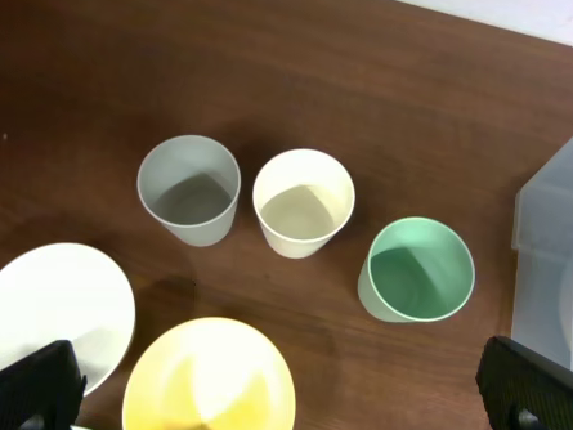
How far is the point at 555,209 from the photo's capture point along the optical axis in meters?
0.33

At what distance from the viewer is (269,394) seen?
32.8cm

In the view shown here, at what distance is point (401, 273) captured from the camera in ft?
1.23

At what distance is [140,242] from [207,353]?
0.12 metres

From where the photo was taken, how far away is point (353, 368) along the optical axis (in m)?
0.35

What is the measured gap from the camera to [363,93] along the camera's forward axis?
459 millimetres

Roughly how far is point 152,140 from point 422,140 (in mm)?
280

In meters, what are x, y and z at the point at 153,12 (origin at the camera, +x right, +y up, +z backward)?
(-0.156, 0.239, -0.488)

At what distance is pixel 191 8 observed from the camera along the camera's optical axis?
1.617ft

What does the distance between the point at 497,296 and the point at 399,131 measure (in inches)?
7.43

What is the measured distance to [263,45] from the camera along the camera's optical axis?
477 millimetres

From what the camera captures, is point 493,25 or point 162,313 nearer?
point 162,313

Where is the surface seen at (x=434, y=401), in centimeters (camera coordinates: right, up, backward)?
(12.3, -15.4, -34.5)

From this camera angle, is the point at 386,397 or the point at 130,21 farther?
the point at 130,21

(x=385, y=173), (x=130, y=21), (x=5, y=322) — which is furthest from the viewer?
(x=130, y=21)

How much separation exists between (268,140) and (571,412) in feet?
1.26

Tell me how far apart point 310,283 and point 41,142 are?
30.2cm

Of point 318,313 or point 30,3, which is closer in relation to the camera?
point 318,313

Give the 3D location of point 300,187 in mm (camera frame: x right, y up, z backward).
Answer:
(13, 25, -374)

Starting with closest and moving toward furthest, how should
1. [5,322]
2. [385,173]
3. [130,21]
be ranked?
[5,322] < [385,173] < [130,21]

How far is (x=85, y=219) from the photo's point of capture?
1.271ft

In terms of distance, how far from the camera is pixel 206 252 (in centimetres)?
38.2

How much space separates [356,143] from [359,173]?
1.36 inches
